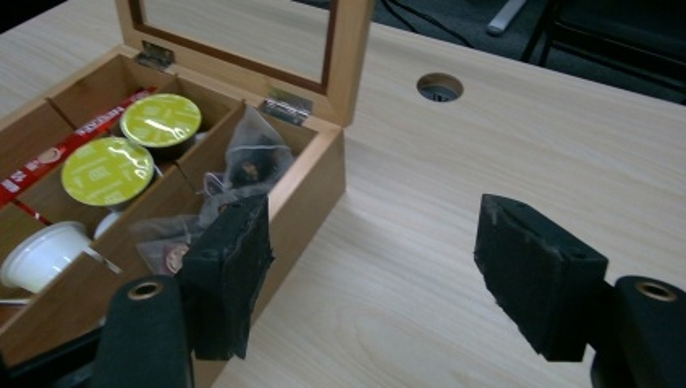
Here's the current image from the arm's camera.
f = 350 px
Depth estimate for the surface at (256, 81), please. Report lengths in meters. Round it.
0.26 m.
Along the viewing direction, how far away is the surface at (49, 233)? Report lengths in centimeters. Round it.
Roughly 22 cm.
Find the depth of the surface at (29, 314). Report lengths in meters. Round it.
Estimated at 0.18 m.
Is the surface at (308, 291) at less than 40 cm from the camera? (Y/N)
Y
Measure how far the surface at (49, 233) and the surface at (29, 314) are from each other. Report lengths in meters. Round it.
It's about 0.07 m.
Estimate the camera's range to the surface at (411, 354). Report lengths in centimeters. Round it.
It's 23 cm away.
